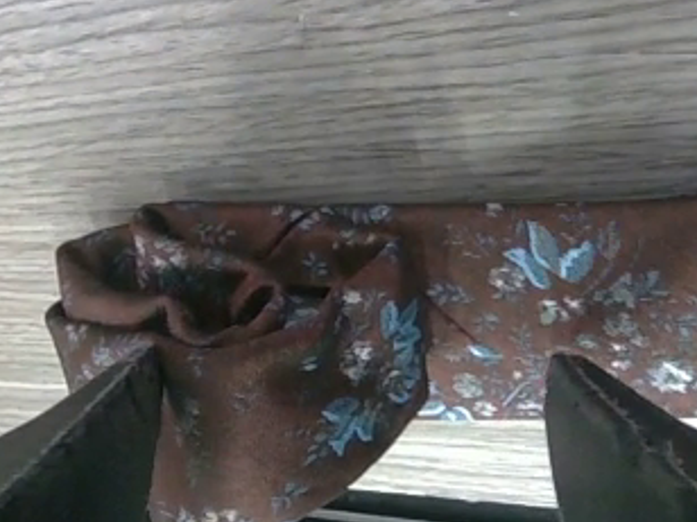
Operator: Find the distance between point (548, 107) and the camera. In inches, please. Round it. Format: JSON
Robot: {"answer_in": 6}
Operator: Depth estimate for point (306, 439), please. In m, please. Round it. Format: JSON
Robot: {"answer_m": 0.15}
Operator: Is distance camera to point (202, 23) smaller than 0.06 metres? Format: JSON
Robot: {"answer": false}
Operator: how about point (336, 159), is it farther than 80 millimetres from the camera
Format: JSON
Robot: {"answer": true}
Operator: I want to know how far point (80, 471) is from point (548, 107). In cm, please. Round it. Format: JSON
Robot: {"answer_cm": 9}
